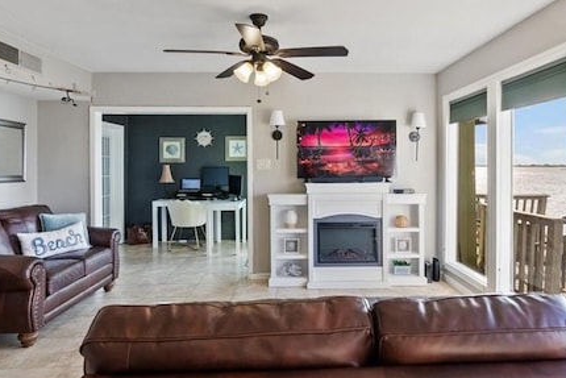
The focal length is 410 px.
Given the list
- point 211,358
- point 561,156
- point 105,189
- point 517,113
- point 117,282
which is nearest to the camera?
point 211,358

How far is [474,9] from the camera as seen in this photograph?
2879 millimetres

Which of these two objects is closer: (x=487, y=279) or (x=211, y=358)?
(x=211, y=358)

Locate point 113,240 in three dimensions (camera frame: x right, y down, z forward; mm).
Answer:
(-1753, 524, 4414)

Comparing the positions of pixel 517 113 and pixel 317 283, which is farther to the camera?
pixel 317 283

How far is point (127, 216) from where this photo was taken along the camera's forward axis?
290 inches

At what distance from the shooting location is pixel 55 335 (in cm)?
336

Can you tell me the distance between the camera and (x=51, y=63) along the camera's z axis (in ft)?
13.9

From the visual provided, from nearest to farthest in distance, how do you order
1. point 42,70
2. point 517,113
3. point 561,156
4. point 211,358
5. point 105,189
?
point 211,358 < point 561,156 < point 517,113 < point 42,70 < point 105,189

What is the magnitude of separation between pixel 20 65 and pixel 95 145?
1356 millimetres

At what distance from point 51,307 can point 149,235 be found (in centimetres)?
385

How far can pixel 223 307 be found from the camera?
1.18 meters

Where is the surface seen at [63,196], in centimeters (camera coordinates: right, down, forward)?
(-259, 8, 502)

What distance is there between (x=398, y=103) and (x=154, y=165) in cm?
444

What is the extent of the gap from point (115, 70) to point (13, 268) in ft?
8.61

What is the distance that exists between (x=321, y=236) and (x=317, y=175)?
2.30ft

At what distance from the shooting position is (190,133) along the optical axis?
7291 mm

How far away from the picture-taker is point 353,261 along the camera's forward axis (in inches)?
185

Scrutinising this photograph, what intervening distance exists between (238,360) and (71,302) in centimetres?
311

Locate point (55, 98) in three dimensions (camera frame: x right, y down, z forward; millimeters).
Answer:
(-2590, -1050, 4783)

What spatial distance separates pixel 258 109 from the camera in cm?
490

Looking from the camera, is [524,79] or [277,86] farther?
[277,86]

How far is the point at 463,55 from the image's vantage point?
4078 millimetres
